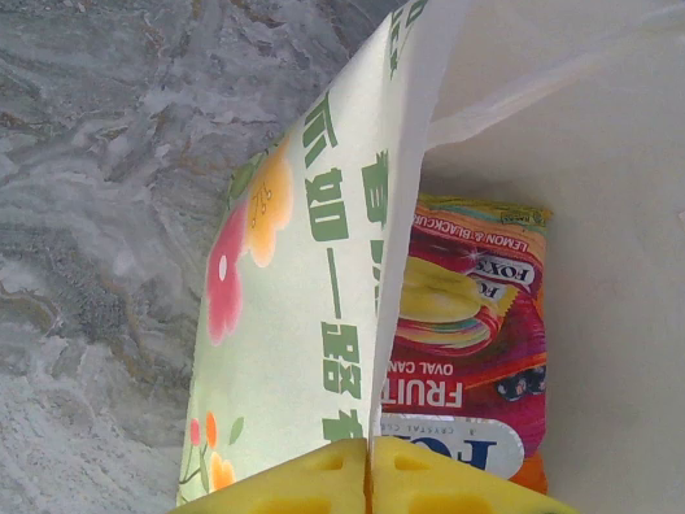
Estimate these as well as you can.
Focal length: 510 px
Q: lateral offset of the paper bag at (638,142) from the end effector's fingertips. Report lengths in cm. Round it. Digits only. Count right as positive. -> +11
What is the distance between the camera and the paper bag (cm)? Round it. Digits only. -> 20
